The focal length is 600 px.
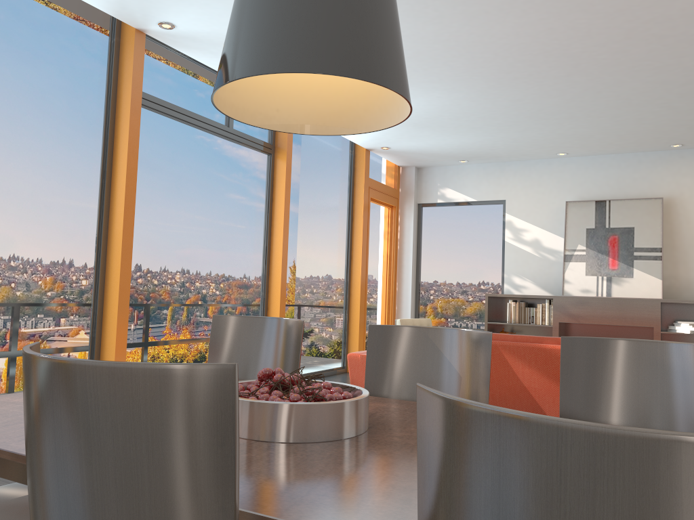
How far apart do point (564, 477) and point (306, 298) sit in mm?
6952

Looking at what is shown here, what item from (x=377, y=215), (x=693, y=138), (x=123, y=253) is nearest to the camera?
(x=123, y=253)

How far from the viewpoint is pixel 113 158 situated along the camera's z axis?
482 centimetres

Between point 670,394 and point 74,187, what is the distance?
4.18 m

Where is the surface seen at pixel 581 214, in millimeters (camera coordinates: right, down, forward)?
(3229, -557, 8265)

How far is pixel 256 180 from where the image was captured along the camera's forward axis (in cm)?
656

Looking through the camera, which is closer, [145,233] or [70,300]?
[70,300]

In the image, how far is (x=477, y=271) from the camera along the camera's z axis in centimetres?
914

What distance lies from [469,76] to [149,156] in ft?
9.79

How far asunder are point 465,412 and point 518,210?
338 inches

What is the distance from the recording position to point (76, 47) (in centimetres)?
457

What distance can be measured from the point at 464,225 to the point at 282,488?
8442 mm

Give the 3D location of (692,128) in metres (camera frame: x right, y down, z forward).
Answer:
(3.99, -1.46, 6.95)

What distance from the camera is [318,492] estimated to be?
111cm

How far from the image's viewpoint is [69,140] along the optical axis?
451 centimetres

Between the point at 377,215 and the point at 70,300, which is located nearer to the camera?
the point at 70,300

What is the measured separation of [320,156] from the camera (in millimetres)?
7779

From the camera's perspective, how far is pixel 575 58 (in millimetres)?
5092

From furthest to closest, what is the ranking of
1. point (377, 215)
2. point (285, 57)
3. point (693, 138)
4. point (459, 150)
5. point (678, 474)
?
1. point (377, 215)
2. point (459, 150)
3. point (693, 138)
4. point (285, 57)
5. point (678, 474)

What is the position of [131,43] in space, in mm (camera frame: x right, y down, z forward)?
(-1734, -1697, 4827)

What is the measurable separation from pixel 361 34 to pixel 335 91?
19.0 inches

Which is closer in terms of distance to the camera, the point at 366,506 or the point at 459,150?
the point at 366,506

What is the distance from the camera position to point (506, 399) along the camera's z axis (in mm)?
4037
